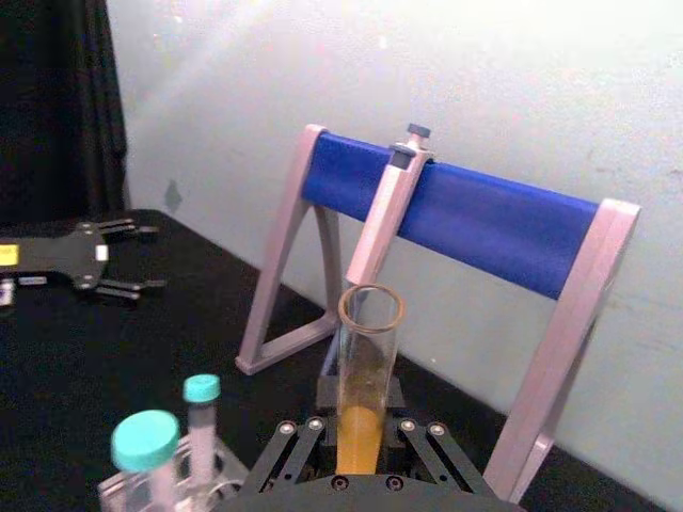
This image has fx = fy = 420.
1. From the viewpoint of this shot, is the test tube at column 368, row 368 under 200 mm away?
Yes
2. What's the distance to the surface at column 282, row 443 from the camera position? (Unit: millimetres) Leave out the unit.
128
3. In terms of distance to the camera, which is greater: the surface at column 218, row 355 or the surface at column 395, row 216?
surface at column 218, row 355
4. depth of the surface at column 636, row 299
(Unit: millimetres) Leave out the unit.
358
